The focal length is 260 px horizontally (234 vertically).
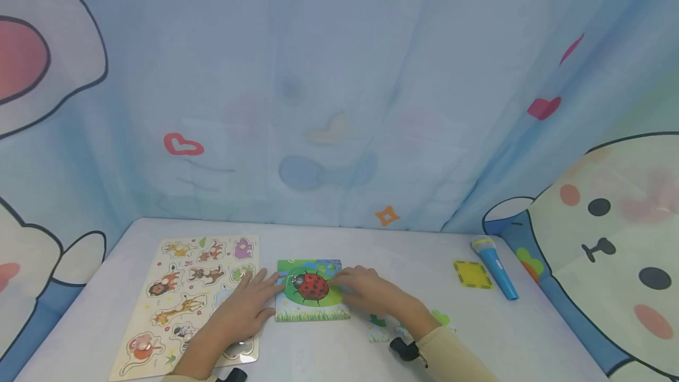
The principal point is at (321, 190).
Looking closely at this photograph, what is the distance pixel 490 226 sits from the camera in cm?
73.8

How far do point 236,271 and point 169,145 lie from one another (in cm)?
31.7

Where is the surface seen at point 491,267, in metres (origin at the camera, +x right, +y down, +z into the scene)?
(0.417, 0.210, 0.640)

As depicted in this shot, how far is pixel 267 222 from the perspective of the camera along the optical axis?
2.284 feet

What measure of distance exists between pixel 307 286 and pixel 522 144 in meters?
0.57

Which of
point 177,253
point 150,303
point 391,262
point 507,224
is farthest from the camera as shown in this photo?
point 507,224

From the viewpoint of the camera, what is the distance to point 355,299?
0.52 meters

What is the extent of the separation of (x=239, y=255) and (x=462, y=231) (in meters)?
0.61

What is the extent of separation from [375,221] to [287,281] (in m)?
0.29

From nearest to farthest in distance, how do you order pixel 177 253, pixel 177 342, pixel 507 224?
1. pixel 177 342
2. pixel 177 253
3. pixel 507 224

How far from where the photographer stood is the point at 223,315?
43.7 centimetres

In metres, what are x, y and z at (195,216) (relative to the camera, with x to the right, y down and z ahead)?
(-0.322, 0.073, 0.666)

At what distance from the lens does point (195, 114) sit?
1.484ft

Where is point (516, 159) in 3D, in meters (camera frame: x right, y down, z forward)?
(0.435, -0.079, 0.581)

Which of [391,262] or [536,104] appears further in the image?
[391,262]

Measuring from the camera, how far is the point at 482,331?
53.1cm

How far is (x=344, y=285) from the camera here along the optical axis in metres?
0.55

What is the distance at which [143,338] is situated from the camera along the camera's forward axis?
44.3cm

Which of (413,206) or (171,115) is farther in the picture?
(413,206)

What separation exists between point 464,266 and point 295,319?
1.455 ft

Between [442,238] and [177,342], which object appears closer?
[177,342]

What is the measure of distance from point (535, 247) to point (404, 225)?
1.079 ft

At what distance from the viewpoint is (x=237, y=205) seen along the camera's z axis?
0.64m
